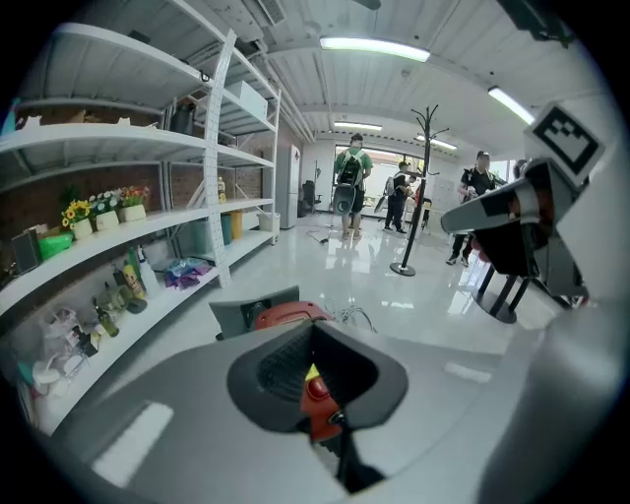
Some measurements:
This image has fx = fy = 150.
**Question:** need distance the surface at (x=445, y=254) to the surface at (x=222, y=136)
[feet]
**Answer:** 11.6 feet

**Question:** What's the z-distance of the surface at (x=204, y=236) from the camera? [feet]
**Answer:** 3.3 feet

**Question:** depth from camera for the surface at (x=286, y=194)
[feet]
**Answer:** 7.5 feet

**Question:** how far away is the surface at (x=429, y=307) from the surface at (x=189, y=245)
[feet]
**Answer:** 6.5 feet

**Question:** Which one is more in the foreground, the surface at (x=222, y=136) or the surface at (x=189, y=245)?
**Answer:** the surface at (x=189, y=245)

**Question:** From where this photo was taken, how far away is the surface at (x=302, y=187)? [feet]
**Answer:** 15.2 feet

**Question:** Report the depth value at the surface at (x=429, y=307). [feet]
**Answer:** 2.9 feet

**Question:** Does the surface at (x=445, y=254) lie beyond 14 feet of the camera?
**Answer:** no

